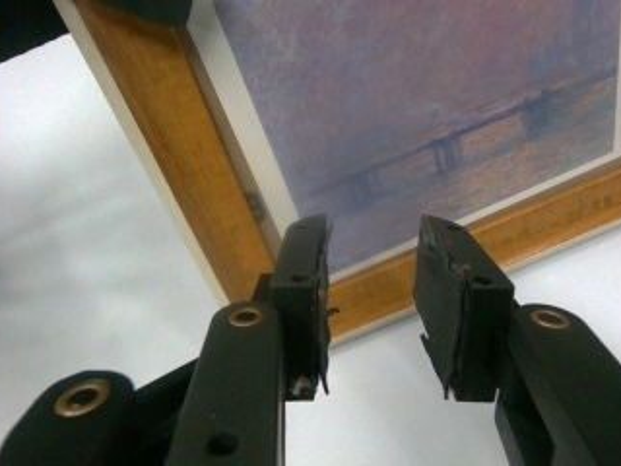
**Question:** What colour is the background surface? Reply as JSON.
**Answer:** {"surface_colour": "white"}

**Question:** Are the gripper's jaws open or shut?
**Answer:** The gripper's jaws are open.

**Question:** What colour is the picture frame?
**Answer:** The picture frame is orange-brown.

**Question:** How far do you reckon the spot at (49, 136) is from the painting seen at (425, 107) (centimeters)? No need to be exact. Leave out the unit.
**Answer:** 32

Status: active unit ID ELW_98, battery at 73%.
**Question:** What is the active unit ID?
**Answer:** It's ELW_98.

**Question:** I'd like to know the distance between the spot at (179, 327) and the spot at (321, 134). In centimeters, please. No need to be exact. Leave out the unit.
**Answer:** 14

